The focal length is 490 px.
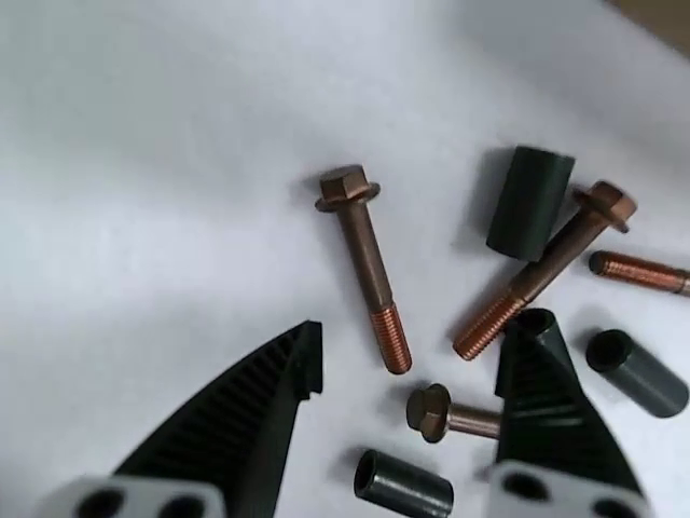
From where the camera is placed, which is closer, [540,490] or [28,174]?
[540,490]

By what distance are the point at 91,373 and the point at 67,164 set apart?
7.2cm

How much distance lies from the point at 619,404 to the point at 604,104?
115 mm

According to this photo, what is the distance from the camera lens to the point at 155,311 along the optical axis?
16.7cm

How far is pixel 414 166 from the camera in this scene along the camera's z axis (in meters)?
0.16

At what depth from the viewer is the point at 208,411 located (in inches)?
3.76

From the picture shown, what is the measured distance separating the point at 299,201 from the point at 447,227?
5.2cm

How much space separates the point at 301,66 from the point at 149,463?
4.62 inches

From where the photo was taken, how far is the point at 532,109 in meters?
0.16

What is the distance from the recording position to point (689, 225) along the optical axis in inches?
6.90

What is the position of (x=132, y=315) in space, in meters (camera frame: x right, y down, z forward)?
(-0.073, 0.020, 0.167)

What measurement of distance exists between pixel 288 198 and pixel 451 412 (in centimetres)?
9.4

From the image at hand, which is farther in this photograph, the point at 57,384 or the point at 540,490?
the point at 57,384

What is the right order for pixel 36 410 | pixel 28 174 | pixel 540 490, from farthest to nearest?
pixel 36 410 > pixel 28 174 > pixel 540 490

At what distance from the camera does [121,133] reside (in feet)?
0.49

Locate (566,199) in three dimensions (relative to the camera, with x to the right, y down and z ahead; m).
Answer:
(0.076, -0.020, 0.168)

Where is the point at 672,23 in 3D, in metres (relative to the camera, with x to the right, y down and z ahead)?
(0.097, -0.070, 0.143)

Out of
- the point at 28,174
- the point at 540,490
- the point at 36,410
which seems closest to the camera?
the point at 540,490

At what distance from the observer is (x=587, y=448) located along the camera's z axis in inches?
3.30

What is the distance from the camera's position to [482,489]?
0.20 m

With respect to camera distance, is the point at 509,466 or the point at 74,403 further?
the point at 74,403

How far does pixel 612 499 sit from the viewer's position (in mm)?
71

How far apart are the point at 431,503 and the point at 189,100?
16.2 cm
